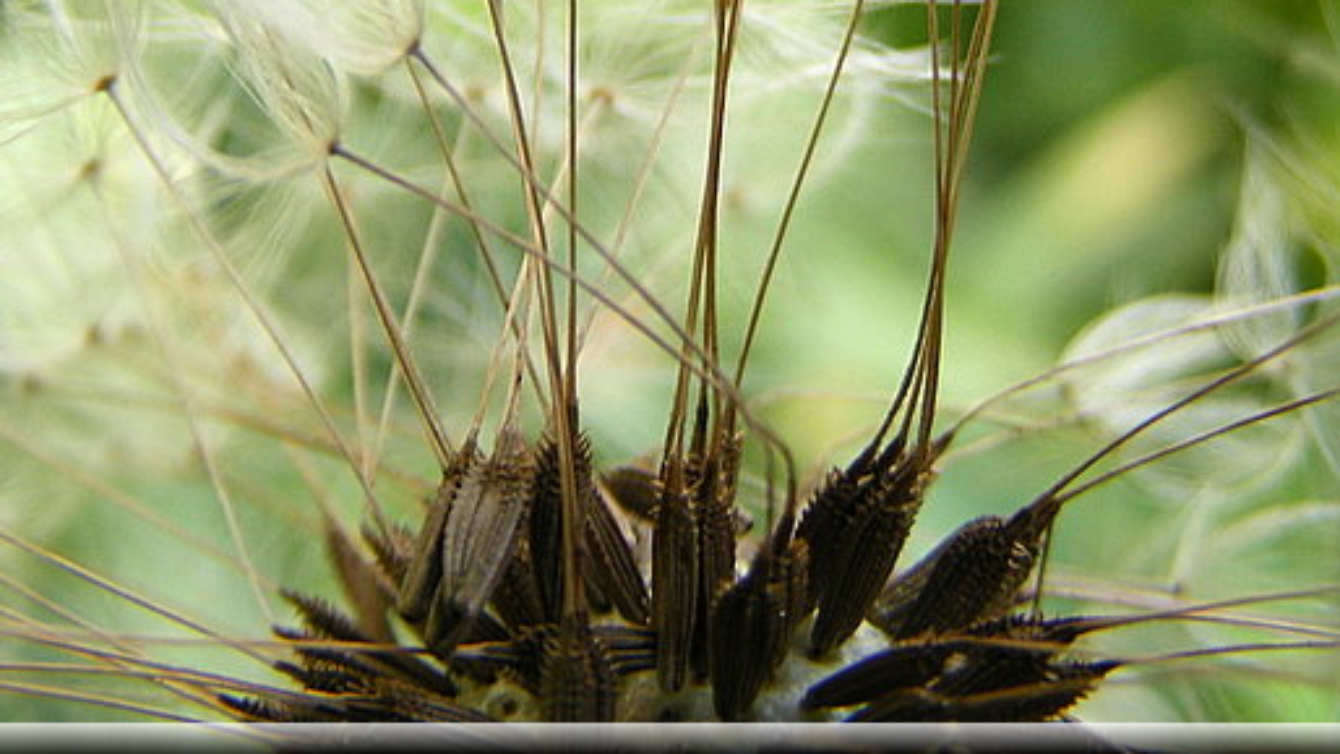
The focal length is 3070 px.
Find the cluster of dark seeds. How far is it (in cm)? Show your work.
Position in the image: (681, 603)
Opposite edges: (298, 603), (1080, 619)
Span in the image = √((1080 - 298)² + (619 - 603)²) = 782 px
Actual span ≈ 1.3 cm
Depth = focal length × actual span / span in the image = 3070 × 1.3 / 782 = 5.1 cm
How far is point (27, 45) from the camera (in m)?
0.062
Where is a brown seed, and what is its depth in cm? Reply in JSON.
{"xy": [673, 575], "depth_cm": 5.1}
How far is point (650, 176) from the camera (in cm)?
6.8
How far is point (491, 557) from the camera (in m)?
0.051
